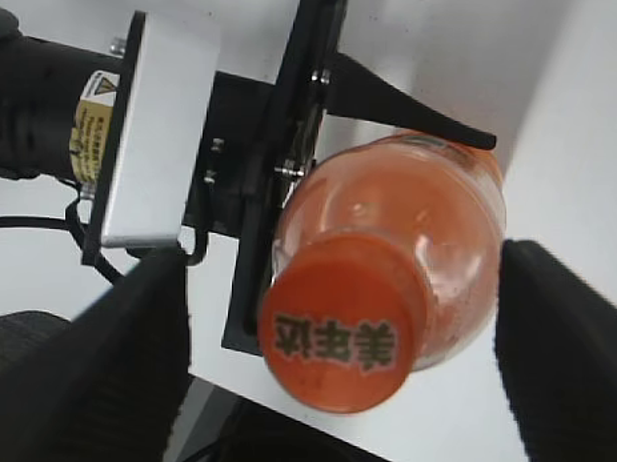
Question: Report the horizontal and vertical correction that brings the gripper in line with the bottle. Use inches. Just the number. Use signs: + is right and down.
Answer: (0.3, -0.3)

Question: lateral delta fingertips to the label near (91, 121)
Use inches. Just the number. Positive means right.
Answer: -3.7

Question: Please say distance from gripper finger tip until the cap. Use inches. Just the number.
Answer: 0.3

